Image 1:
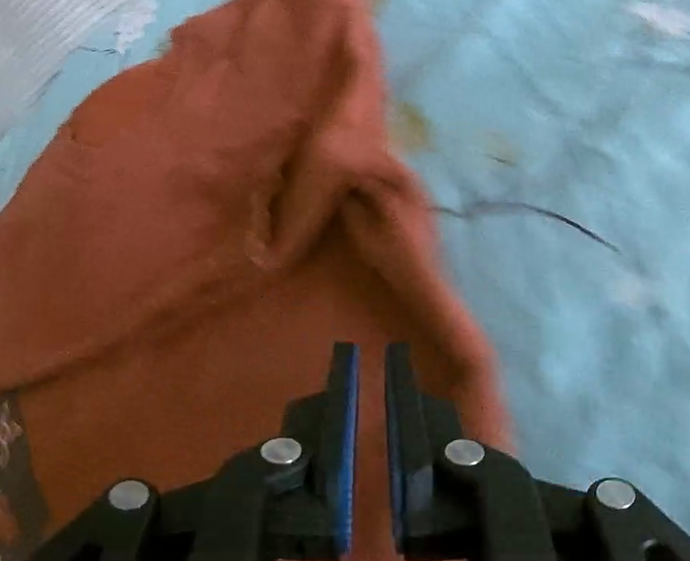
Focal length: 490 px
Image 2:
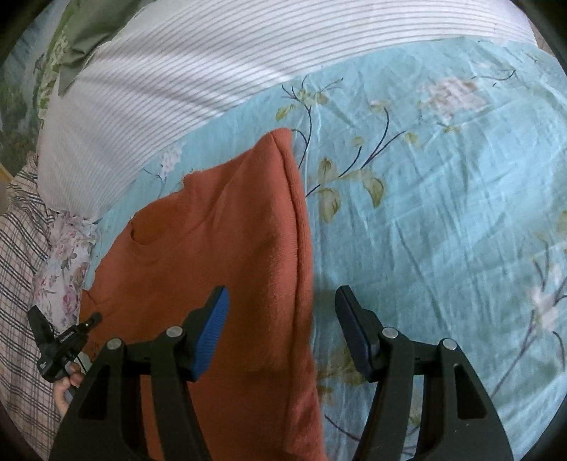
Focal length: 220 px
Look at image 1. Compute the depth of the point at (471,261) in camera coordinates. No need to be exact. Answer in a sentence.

The distance between the lens and the point at (471,261) is 0.16 metres.

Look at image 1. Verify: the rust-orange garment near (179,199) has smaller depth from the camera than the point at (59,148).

yes

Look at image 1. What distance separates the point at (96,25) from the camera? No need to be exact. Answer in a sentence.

As far as I can tell, the point at (96,25) is 0.45 metres from the camera.

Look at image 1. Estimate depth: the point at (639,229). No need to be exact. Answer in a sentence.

The estimated depth of the point at (639,229) from the camera is 0.13 metres.

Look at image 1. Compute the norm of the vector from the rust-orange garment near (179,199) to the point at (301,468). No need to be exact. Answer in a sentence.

The actual distance between the rust-orange garment near (179,199) and the point at (301,468) is close to 0.25 metres.

